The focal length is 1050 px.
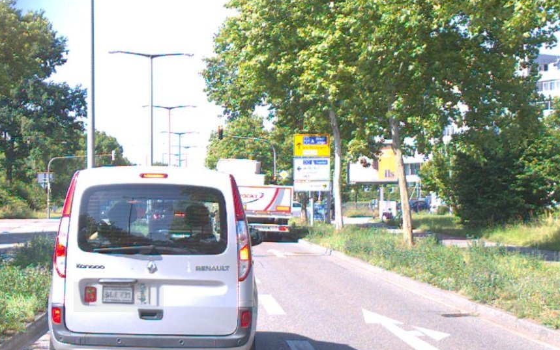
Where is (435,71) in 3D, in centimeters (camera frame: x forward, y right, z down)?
(2830, 407, -260)

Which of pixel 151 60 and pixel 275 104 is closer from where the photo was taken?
pixel 275 104

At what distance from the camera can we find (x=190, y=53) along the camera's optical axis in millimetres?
65642

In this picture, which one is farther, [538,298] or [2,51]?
[2,51]

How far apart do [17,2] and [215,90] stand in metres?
16.2

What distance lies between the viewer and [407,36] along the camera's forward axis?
2898 centimetres

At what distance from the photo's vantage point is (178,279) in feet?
26.2

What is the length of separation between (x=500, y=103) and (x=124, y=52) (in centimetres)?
3954

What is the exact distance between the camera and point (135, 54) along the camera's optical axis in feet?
214

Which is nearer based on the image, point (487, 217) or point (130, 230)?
point (130, 230)

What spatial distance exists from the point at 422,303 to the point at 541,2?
502 centimetres

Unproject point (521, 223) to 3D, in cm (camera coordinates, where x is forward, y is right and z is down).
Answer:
(4453, 996, 194)

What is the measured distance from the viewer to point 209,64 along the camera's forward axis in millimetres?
59007

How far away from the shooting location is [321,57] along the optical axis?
4287 centimetres

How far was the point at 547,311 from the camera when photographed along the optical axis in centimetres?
1393

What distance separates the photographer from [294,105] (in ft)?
190

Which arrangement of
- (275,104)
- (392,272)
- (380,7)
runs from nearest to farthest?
(392,272) → (380,7) → (275,104)

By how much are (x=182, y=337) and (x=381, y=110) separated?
2675cm

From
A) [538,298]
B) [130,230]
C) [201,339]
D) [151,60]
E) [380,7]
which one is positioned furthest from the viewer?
[151,60]

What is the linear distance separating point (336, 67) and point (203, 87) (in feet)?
59.9

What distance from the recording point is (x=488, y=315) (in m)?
15.3

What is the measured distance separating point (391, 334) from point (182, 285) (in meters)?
4.99

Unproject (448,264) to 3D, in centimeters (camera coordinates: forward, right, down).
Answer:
(2058, 324, 165)
